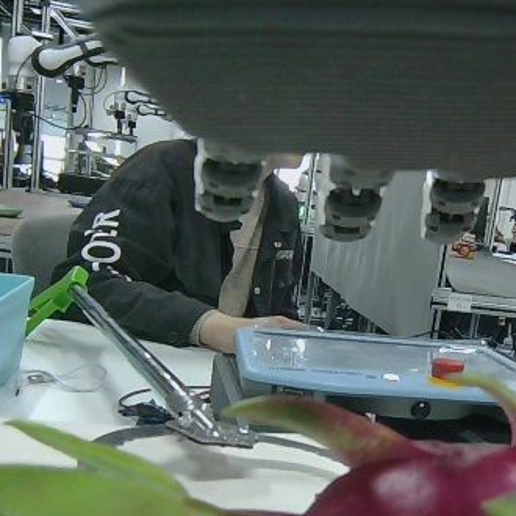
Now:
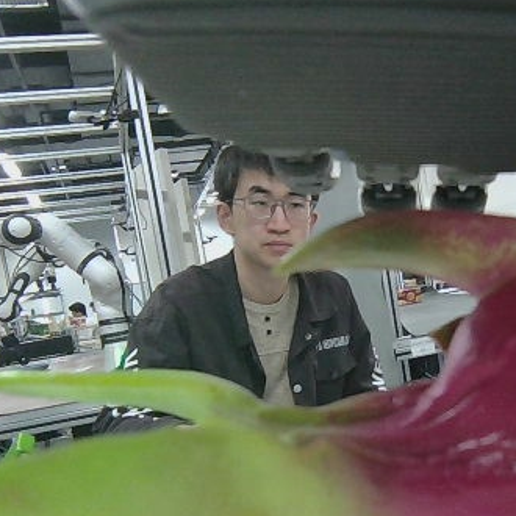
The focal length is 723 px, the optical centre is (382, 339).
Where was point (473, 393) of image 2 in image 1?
moved
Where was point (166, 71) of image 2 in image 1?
on the gripper
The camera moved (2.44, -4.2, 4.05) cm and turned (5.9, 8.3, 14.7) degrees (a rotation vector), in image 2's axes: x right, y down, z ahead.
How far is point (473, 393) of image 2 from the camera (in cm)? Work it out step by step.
In image 1: it moved, so can't triangulate
Depth ≈ 9.8 cm
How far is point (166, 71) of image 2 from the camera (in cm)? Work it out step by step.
In image 1: it moves with the camera, so can't triangulate
Depth ≈ 8.1 cm
